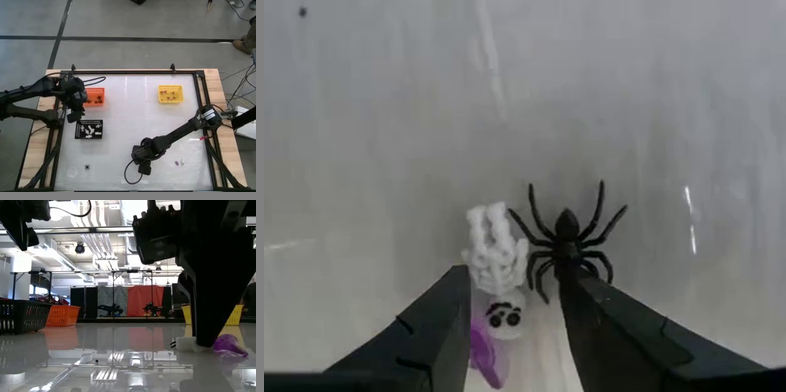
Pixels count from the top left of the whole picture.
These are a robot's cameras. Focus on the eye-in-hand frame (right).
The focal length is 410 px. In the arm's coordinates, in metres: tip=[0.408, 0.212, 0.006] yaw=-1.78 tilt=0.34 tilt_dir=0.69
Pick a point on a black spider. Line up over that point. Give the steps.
Black spider: pixel (566, 239)
Where the gripper would land: (527, 290)
Offset right in the picture ≈ 0.010 m
Offset up in the picture ≈ 0.014 m
Picture right, in the arm's axes = (cos(yaw), sin(yaw)) = (cos(-1.78), sin(-1.78)) = (-0.208, -0.978)
Picture up, in the arm's axes = (-sin(yaw), cos(yaw)) = (0.978, -0.208)
Move = offset right × picture right + offset up × picture up = 0.010 × (-0.208, -0.978) + 0.014 × (0.978, -0.208) = (0.012, -0.013) m
Goal = tip + move = (0.408, 0.212) + (0.012, -0.013) = (0.420, 0.199) m
Distance to move = √(0.012² + (-0.013)²) = 0.018 m
Already lined up (within 0.02 m)? 0.018 < 0.02, so yes
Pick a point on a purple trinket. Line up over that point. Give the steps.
Purple trinket: pixel (487, 354)
Where the gripper would land: (527, 290)
Offset right in the picture ≈ -0.010 m
Offset up in the picture ≈ -0.017 m
Picture right, in the arm's axes = (cos(yaw), sin(yaw)) = (cos(-1.78), sin(-1.78)) = (-0.208, -0.978)
Picture up, in the arm's axes = (-sin(yaw), cos(yaw)) = (0.978, -0.208)
Move = offset right × picture right + offset up × picture up = -0.010 × (-0.208, -0.978) + (-0.017) × (0.978, -0.208) = (-0.015, 0.013) m
Goal = tip + move = (0.408, 0.212) + (-0.015, 0.013) = (0.393, 0.225) m
Distance to move = √((-0.015)² + 0.013²) = 0.01985 m
Already lined up (within 0.02 m)? 0.01985 < 0.02, so yes
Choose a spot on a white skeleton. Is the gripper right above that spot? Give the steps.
White skeleton: pixel (496, 252)
Where the gripper would land: (527, 290)
Offset right in the picture ≈ -0.006 m
Offset up in the picture ≈ 0.012 m
Picture right, in the arm's axes = (cos(yaw), sin(yaw)) = (cos(-1.78), sin(-1.78)) = (-0.208, -0.978)
Picture up, in the arm's axes = (-sin(yaw), cos(yaw)) = (0.978, -0.208)
Move = offset right × picture right + offset up × picture up = -0.006 × (-0.208, -0.978) + 0.012 × (0.978, -0.208) = (0.013, 0.003) m
Goal = tip + move = (0.408, 0.212) + (0.013, 0.003) = (0.421, 0.215) m
Distance to move = √(0.013² + 0.003²) = 0.013 m
Lined up (within 0.02 m)? 0.013 < 0.02, so yes
